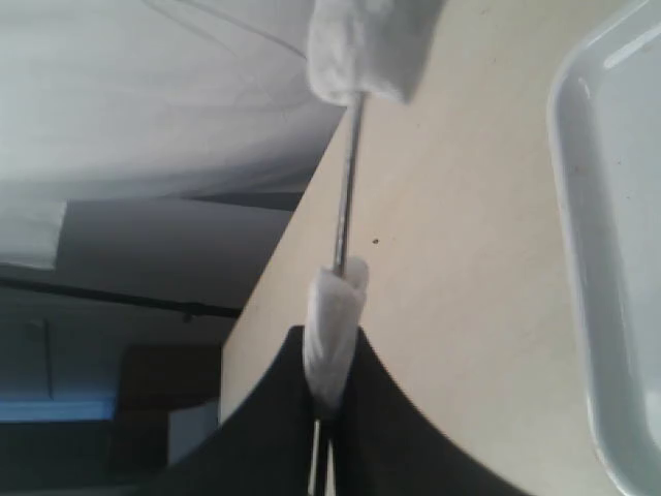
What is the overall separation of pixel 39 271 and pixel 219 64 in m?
0.666

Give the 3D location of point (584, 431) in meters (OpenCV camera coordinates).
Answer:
(0.110, 0.088, 0.220)

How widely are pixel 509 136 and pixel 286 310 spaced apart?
44.4cm

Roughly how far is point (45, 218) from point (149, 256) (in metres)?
0.406

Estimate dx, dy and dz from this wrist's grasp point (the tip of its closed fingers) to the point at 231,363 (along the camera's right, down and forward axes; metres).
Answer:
(-0.185, 0.229, 0.855)

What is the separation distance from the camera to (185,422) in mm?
1738

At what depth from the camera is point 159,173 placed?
0.857 meters

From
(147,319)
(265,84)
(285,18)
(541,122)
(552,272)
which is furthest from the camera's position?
(147,319)

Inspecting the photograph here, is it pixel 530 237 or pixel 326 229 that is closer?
pixel 530 237

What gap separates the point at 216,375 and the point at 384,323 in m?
1.807

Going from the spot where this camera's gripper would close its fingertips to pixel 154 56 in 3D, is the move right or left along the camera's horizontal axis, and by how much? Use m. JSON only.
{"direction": "left", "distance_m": 0.219}

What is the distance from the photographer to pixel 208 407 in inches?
70.41

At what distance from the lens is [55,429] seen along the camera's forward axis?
2.461m

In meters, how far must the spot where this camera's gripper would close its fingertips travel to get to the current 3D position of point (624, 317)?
0.149

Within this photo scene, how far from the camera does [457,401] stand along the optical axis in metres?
0.305

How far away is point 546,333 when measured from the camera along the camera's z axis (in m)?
0.248

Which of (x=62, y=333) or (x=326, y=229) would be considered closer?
(x=326, y=229)

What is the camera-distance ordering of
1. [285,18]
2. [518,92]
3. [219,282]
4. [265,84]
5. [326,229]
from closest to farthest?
[518,92] → [326,229] → [285,18] → [265,84] → [219,282]

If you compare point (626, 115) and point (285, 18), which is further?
point (285, 18)

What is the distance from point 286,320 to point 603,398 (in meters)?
0.494

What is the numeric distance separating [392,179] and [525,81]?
158 mm

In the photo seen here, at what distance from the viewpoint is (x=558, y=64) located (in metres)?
0.265

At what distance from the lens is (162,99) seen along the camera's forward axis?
71.0 centimetres

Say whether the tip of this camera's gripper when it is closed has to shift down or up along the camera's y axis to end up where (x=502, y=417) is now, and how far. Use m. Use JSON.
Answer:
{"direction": "down", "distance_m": 0.068}

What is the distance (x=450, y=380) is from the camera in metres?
0.315

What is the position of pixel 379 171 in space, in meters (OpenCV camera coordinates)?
(0.046, -0.051, 0.460)

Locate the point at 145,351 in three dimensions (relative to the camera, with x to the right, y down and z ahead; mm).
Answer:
(-746, 507, 2081)
